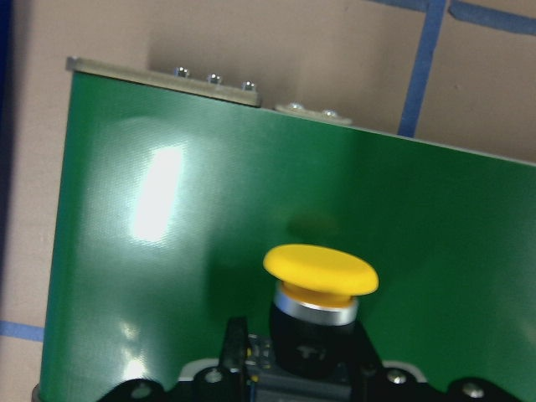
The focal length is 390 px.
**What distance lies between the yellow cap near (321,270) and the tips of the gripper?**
~0.041 metres

